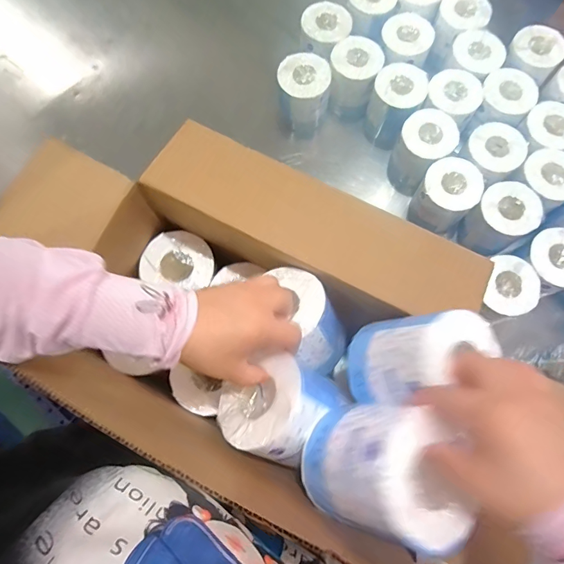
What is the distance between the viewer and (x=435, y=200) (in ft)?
2.26

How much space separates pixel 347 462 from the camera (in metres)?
0.31

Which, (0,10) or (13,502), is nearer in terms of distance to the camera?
(13,502)

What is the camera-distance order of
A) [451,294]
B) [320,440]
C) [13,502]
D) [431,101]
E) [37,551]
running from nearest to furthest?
1. [37,551]
2. [13,502]
3. [320,440]
4. [451,294]
5. [431,101]

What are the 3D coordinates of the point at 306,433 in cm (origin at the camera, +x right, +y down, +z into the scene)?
(2.3, 13.9, 36.9)

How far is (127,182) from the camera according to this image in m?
0.45

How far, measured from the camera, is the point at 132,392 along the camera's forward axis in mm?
449

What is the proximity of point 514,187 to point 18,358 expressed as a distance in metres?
0.73

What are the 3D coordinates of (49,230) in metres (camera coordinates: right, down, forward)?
(-0.254, -0.056, 0.437)

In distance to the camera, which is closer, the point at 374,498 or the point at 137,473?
the point at 137,473

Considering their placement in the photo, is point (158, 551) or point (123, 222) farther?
point (123, 222)

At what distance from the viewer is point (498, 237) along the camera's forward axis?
697 mm

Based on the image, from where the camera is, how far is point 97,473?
0.743ft

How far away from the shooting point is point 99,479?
223 mm

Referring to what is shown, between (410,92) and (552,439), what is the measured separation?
2.171ft

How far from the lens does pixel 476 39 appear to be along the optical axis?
762mm

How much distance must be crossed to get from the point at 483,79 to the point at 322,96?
29.6cm

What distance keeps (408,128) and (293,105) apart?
8.57 inches

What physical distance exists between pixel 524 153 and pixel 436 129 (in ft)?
0.51

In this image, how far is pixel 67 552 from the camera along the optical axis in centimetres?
18.1

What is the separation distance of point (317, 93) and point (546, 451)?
685 mm

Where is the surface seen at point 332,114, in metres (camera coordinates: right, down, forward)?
(0.106, -0.354, 0.846)

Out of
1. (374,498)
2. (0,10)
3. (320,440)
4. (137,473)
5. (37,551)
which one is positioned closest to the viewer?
(37,551)
